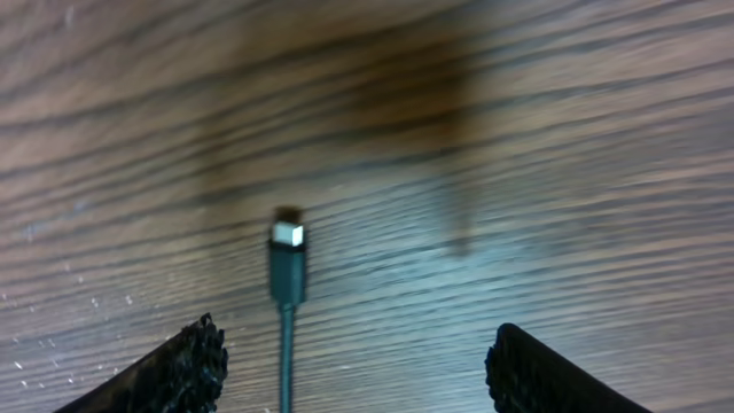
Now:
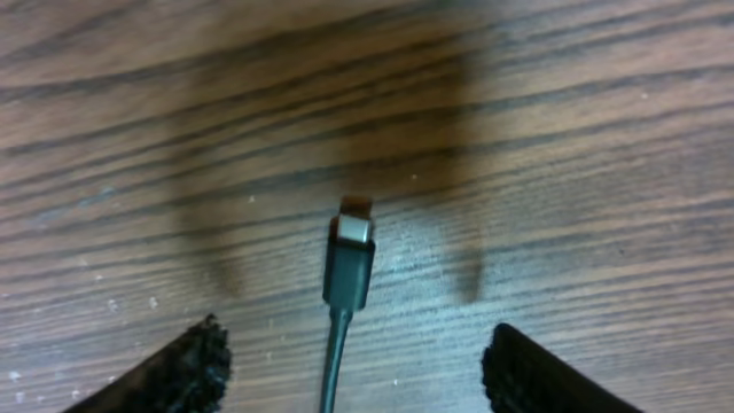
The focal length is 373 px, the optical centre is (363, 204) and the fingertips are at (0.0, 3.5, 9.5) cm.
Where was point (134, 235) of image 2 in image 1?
[108, 243]
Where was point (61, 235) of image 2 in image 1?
[46, 245]
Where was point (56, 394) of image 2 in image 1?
[55, 381]
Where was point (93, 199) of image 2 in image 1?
[70, 213]
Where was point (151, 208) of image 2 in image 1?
[121, 219]
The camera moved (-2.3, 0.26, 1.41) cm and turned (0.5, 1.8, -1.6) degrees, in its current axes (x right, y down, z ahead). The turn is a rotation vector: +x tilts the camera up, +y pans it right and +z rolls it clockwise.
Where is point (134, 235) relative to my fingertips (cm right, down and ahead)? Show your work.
Match in image 1: (108, 243)
Lens distortion: small
Without the rotation = (108, 243) rotated by (-0.5, -1.8, 1.6) degrees = (89, 240)
Disparity in x = 89 - 134 = -45 px
Pixels from centre = 89 - 363 = -274 px
Depth = (focal length * move right - pixels from centre * move ahead) / disparity = (373 * (-2.3) - (-274) * 1.41) / (-45) = (-857.9 - (-386.34)) / (-45) = -471.56 / (-45) = 10.5 cm
Right of the camera = (x - centre x) * depth / focal length = (134 - 363) * 10.5 / 373 = -6.4 cm
Down from the camera = (y - centre y) * depth / focal length = (235 - 204) * 10.5 / 373 = 0.9 cm
Offset = (right, down, depth) - fingertips = (-6.4, 0.9, 10.5) - (0.0, 3.5, 9.5) = (-6.4, -2.6, 1.0) cm
Would the fingertips close on that exact spot? no
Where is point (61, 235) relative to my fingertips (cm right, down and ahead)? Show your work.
Match in image 1: (46, 245)
Lens distortion: small
Without the rotation = (46, 245) rotated by (-0.5, -1.8, 1.6) degrees = (24, 240)
Disparity in x = 24 - 61 = -37 px
Pixels from centre = 24 - 363 = -339 px
Depth = (focal length * move right - pixels from centre * move ahead) / disparity = (373 * (-2.3) - (-339) * 1.41) / (-37) = (-857.9 - (-477.99)) / (-37) = -379.91 / (-37) = 10.3 cm
Right of the camera: about -8.5 cm
Down from the camera: about 0.9 cm
Offset = (right, down, depth) - fingertips = (-8.5, 0.9, 10.3) - (0.0, 3.5, 9.5) = (-8.5, -2.6, 0.8) cm
Would the fingertips close on that exact spot? no
